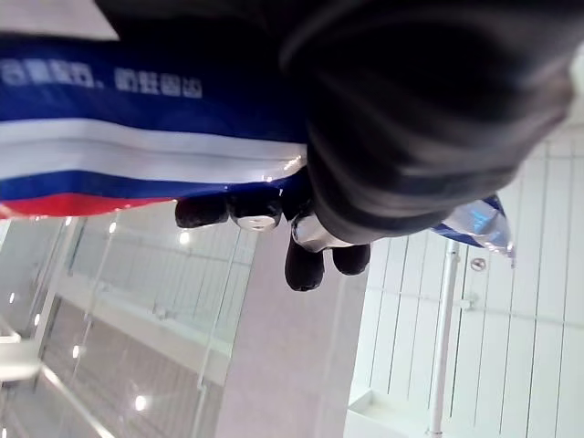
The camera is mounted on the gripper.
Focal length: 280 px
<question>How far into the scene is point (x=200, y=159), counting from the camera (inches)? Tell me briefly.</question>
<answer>The z-distance from the camera to point (x=200, y=159) is 3.1 inches.</answer>
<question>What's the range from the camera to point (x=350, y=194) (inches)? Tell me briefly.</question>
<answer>From where the picture was taken, point (x=350, y=194) is about 3.0 inches away.</answer>
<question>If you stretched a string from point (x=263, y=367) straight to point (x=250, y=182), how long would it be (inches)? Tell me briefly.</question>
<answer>In the real scene, point (x=263, y=367) and point (x=250, y=182) are separated by 35.5 inches, point to point.</answer>
